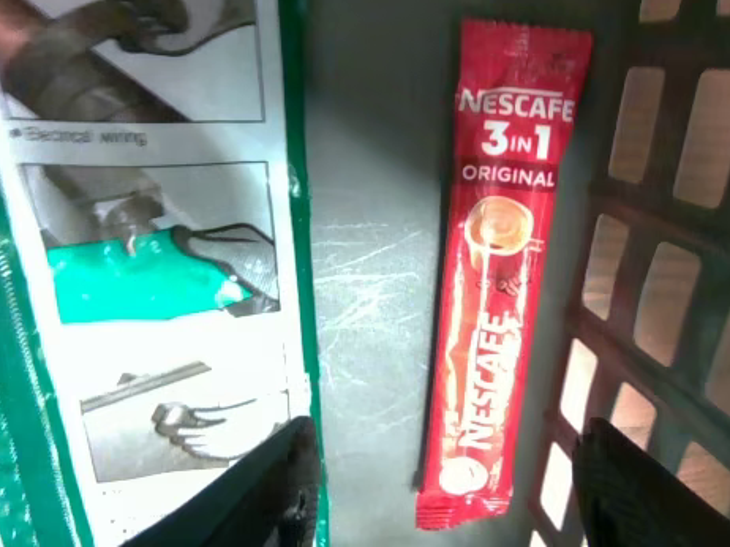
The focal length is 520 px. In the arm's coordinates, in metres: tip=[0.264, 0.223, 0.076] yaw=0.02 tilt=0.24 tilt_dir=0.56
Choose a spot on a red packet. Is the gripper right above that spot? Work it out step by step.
Red packet: at (522, 62)
Where the gripper would land: (397, 308)
Offset right in the image ≈ 0.032 m
Offset up in the image ≈ 0.069 m
Image right, in the arm's axes = (cos(yaw), sin(yaw)) = (cos(0.02), sin(0.02)) = (1.000, 0.020)
Image up, in the arm's axes = (-sin(yaw), cos(yaw)) = (-0.020, 1.000)
Move = offset right × image right + offset up × image up = 0.032 × (1.000, 0.020) + 0.069 × (-0.020, 1.000) = (0.031, 0.070) m
Target = tip + move = (0.264, 0.223) + (0.031, 0.070) = (0.295, 0.293) m
Length of the move = √(0.031² + 0.070²) = 0.077 m
Lined up (within 0.02 m)? 0.077 ≥ 0.02, so no
